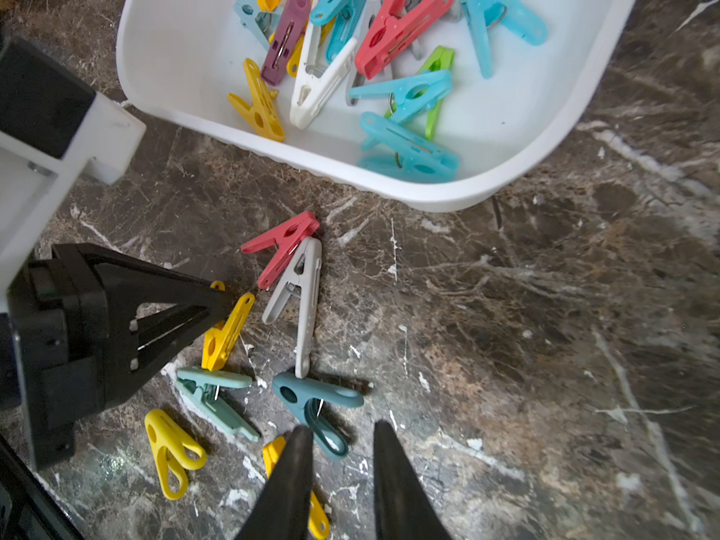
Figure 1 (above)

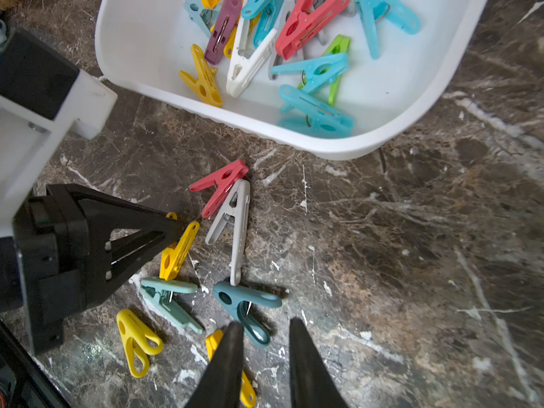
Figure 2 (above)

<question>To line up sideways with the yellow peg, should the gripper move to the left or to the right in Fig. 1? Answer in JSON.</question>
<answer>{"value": "left"}</answer>
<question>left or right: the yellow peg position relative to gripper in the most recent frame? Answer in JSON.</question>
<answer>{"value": "left"}</answer>
